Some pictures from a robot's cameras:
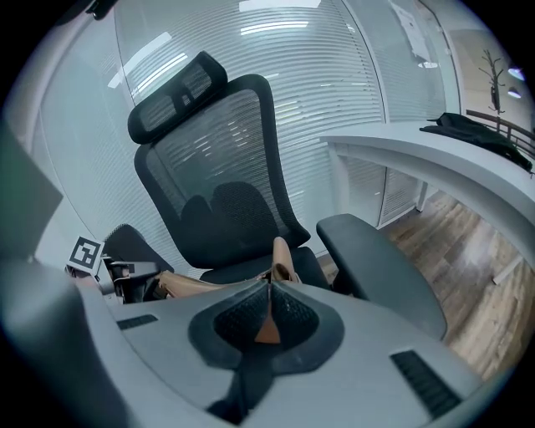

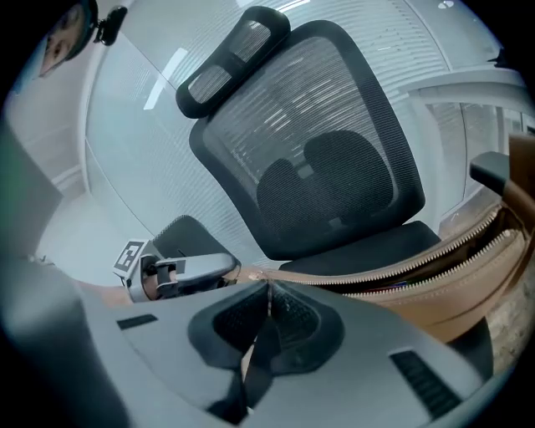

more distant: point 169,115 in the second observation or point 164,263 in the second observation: point 169,115 in the second observation
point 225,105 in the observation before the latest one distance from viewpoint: 0.268 metres
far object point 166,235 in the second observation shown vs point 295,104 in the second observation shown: point 166,235 in the second observation shown
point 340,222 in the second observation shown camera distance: 0.292 metres
